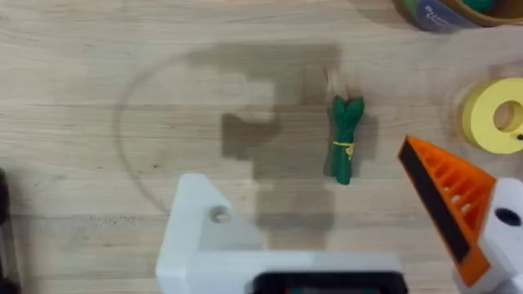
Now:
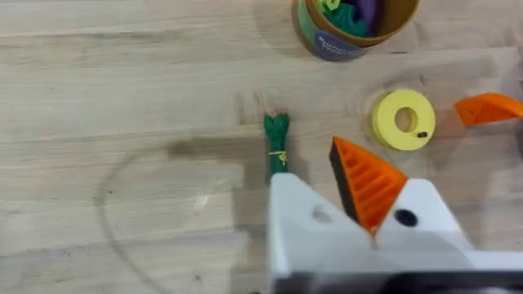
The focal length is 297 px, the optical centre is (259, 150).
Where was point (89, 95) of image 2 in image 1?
[132, 54]
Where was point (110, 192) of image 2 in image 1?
[155, 166]
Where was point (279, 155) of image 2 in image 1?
[346, 148]
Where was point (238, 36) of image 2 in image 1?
out of view
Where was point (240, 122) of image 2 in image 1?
[302, 102]
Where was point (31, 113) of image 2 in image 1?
[71, 70]
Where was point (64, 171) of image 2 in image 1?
[107, 139]
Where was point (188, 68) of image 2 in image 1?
[247, 27]
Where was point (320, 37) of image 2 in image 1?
[428, 7]
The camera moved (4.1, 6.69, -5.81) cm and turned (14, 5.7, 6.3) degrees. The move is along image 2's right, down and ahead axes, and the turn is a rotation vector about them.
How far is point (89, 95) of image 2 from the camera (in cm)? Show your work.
Match in image 1: (132, 54)
Lens distortion: small
Corrected for the turn = (132, 54) rotated by (-14, -5.7, -6.3) degrees = (96, 143)
Shift in y = 143 − 95 = 48 px
Pixels from centre = 143 − 150 = -7 px
Depth = (focal length × move down − pixels from centre × move ahead) ÷ shift = (297 × 6.69 − (-7) × (-5.81)) ÷ 48 = (1986.93 − 40.67) ÷ 48 = 1946.26 ÷ 48 = 40.5 cm
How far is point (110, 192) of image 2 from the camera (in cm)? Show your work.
Match in image 1: (155, 166)
Lens distortion: small
Corrected for the turn = (155, 166) rotated by (-14, -5.7, -6.3) degrees = (121, 258)
Shift in y = 258 − 192 = 66 px
Pixels from centre = 258 − 150 = 108 px
Depth = (focal length × move down − pixels from centre × move ahead) ÷ shift = (297 × 6.69 − 108 × (-5.81)) ÷ 66 = (1986.93 − (-627.48)) ÷ 66 = 2614.41 ÷ 66 = 39.6 cm
